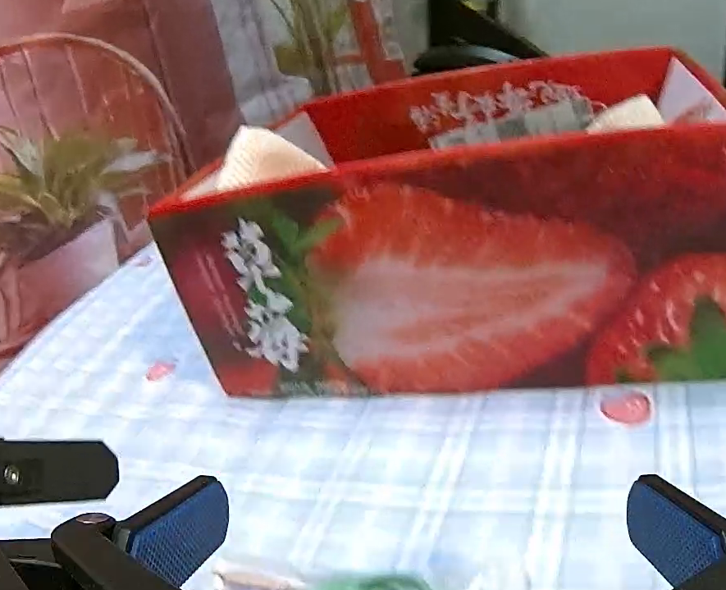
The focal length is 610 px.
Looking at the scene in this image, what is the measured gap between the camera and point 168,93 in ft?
2.51

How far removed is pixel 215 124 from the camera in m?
0.83

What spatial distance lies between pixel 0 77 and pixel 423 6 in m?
0.86

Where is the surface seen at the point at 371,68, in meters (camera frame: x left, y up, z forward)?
(-0.008, 0.406, 1.048)

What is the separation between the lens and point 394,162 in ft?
0.86

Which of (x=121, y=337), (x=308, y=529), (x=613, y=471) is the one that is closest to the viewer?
(x=613, y=471)

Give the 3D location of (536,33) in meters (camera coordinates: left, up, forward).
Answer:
(-0.384, 0.611, 1.284)

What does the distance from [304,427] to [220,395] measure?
3.17 inches

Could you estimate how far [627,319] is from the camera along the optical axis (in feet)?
0.86

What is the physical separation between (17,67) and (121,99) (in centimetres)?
15.0

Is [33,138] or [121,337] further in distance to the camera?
[33,138]

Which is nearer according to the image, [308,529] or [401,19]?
[308,529]

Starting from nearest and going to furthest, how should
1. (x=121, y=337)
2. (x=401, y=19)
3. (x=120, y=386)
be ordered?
(x=120, y=386) → (x=121, y=337) → (x=401, y=19)

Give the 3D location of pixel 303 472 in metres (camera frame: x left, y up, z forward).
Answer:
(0.031, -0.088, 0.297)

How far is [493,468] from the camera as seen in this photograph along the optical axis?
261 mm

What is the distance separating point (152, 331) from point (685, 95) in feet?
1.45

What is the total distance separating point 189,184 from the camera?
1.175 feet

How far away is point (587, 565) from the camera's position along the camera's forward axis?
199 millimetres

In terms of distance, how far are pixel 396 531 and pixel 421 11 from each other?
1163mm

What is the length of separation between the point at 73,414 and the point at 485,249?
33.0cm

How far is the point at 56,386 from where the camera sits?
1.532ft

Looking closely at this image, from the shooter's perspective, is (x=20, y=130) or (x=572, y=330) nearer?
(x=572, y=330)

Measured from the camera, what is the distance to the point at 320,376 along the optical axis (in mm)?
340
